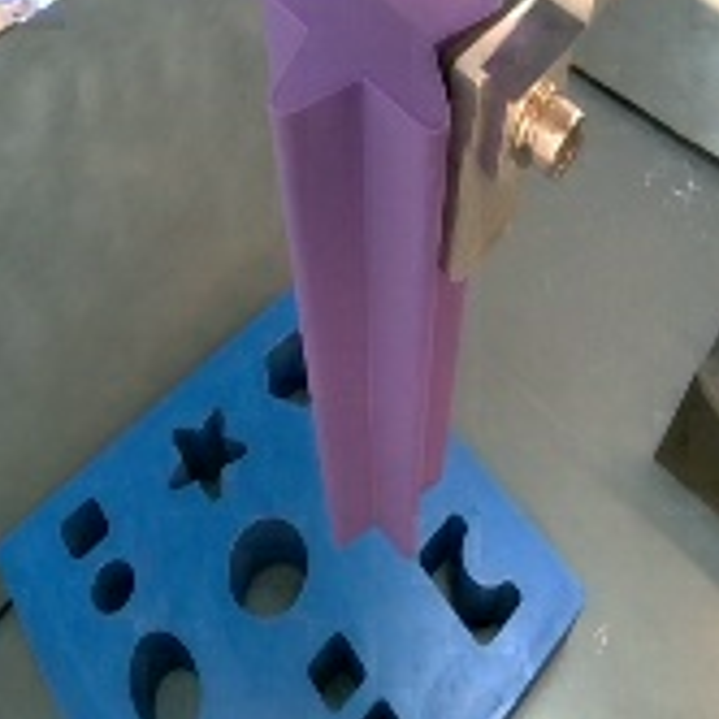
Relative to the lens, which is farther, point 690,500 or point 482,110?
point 690,500

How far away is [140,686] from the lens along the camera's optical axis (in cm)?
35.9

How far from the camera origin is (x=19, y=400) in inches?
15.95

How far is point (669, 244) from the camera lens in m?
0.53

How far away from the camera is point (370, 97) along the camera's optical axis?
0.380 feet

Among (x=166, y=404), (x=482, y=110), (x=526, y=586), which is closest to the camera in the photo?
(x=482, y=110)

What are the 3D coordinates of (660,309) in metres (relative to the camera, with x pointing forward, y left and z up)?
(0.501, -0.224, 0.028)

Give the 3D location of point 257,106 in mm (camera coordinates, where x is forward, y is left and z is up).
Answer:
(482, 73, 137)

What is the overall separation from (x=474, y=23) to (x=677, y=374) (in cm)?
41.2

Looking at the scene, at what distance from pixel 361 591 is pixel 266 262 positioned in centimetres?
20.6

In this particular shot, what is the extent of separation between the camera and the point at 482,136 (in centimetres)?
11.6

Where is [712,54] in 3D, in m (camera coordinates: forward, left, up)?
(0.556, -0.297, 0.193)

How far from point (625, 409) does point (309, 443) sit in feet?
0.73

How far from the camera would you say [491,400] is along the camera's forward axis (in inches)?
18.46

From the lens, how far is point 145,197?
44.1 cm

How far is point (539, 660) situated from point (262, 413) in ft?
0.61

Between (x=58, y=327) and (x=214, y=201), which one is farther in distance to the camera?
(x=214, y=201)

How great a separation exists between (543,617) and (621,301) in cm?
22.5

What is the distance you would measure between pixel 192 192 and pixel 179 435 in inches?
5.09

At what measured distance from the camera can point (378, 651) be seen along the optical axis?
13.68 inches

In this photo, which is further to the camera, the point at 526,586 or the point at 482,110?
the point at 526,586

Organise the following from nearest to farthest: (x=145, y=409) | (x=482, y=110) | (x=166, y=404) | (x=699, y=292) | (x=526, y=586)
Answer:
1. (x=482, y=110)
2. (x=526, y=586)
3. (x=166, y=404)
4. (x=145, y=409)
5. (x=699, y=292)

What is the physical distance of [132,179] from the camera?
0.44m
